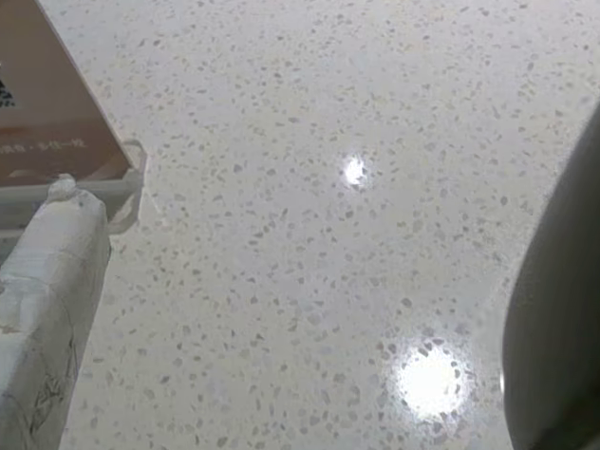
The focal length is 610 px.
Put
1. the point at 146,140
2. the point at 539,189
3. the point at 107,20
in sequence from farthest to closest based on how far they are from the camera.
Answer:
the point at 107,20 → the point at 146,140 → the point at 539,189

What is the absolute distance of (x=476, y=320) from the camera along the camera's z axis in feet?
0.707

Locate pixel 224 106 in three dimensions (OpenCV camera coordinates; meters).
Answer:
(-0.035, -0.054, 0.288)

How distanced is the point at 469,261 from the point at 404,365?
0.047 m

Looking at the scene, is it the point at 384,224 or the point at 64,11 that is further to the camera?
the point at 64,11

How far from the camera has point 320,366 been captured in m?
0.214

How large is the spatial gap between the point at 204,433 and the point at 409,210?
11.4 centimetres

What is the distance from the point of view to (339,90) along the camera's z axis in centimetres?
28.3

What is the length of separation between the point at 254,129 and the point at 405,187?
7.4cm

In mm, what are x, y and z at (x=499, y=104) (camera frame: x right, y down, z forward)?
(85, -51, 265)

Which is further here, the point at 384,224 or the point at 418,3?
the point at 418,3

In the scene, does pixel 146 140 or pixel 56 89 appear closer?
pixel 56 89

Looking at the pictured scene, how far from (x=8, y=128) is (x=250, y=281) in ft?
0.374

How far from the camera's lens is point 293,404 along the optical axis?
0.683 feet

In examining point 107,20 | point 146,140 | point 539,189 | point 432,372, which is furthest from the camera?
point 107,20

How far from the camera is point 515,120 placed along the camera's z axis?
260mm

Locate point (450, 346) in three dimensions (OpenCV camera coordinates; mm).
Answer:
(52, 43, 212)

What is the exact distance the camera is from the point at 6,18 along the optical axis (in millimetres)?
200

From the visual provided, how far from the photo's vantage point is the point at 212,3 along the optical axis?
329 millimetres

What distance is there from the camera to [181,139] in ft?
0.922

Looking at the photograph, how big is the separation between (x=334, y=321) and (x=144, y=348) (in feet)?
0.235

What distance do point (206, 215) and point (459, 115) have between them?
0.115 m

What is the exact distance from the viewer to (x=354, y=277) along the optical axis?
0.231m
